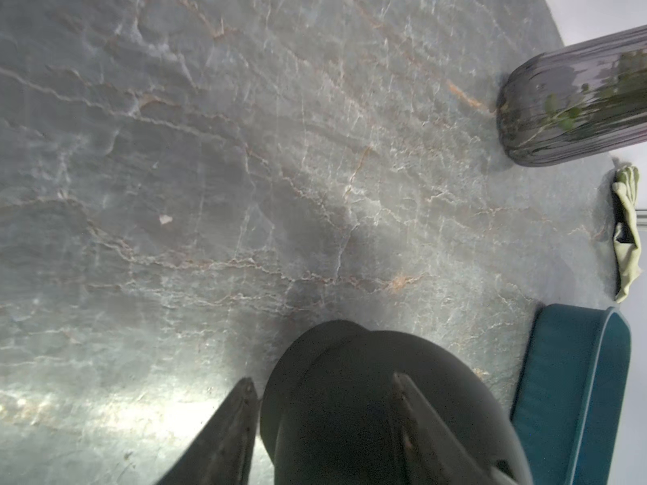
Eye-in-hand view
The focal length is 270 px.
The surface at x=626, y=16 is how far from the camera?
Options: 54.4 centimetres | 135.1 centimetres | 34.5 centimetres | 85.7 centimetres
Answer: 34.5 centimetres
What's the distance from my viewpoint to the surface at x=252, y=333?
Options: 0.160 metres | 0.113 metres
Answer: 0.160 metres
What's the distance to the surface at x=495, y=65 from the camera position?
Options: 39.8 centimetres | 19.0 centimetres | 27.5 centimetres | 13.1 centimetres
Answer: 27.5 centimetres
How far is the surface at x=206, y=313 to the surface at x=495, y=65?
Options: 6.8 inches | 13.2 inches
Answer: 13.2 inches
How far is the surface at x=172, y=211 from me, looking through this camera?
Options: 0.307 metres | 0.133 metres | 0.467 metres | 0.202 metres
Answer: 0.133 metres
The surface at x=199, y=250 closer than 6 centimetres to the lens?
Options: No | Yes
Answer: No
